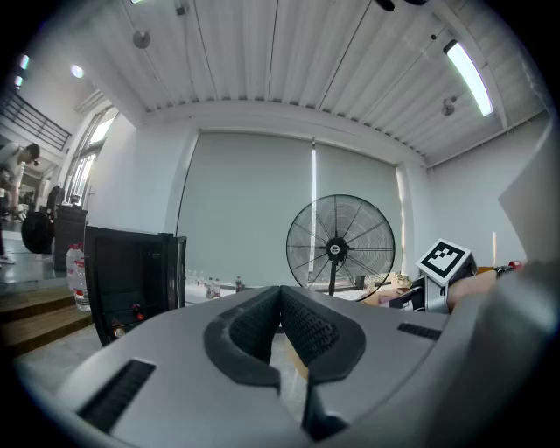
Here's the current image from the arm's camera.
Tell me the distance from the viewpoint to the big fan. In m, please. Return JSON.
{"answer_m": 0.86}
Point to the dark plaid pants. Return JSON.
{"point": null}
